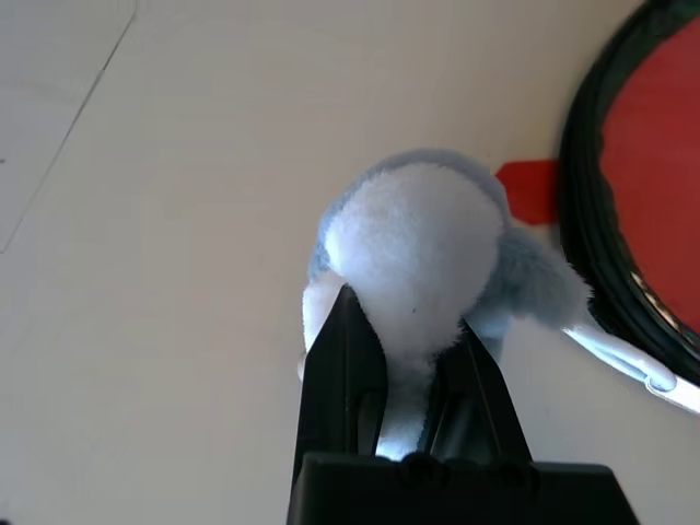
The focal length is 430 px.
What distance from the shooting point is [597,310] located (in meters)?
0.155

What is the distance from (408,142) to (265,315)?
4.05 inches

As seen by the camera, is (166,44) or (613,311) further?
(166,44)

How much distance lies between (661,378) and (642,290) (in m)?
0.029

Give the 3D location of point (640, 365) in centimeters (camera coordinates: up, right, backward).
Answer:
(-3.4, 9.7, -14.3)

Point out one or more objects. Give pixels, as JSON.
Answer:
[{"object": "whitish-grey fluffy pouch", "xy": [421, 253]}]

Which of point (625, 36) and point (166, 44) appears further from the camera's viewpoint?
point (166, 44)

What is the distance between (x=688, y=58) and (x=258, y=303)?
19.3cm

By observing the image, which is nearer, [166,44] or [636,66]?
[636,66]

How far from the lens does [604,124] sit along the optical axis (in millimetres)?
159

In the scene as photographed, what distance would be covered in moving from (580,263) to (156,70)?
10.03 inches

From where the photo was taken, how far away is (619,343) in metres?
0.147

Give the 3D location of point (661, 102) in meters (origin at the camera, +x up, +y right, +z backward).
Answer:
(0.058, 0.112, -0.153)

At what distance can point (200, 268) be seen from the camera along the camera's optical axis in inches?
8.56

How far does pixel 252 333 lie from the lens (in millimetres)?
200

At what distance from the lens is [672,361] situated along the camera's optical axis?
0.139m

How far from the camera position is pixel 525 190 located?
0.174m

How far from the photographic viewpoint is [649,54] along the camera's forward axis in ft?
0.519
